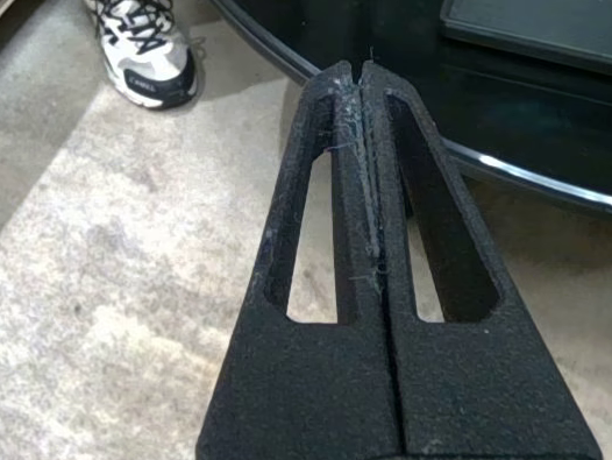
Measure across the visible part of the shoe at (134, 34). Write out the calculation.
Real span ≈ 10.2 cm
Edges: (101, 47), (173, 21)
Span in pixels = √((173 − 101)² + (47 − 21)²) = 77 px
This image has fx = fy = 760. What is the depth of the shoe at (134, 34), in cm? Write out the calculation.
Distance = focal length × real span ÷ span in pixels = 760 × 10.2 ÷ 77 = 100.7 cm
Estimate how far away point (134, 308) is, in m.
0.876
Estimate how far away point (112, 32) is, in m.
1.005
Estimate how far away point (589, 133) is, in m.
0.455
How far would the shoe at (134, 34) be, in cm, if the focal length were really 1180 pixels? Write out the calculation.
Distance = focal length × real span ÷ span in pixels = 1180 × 10.2 ÷ 77 = 156.3 cm
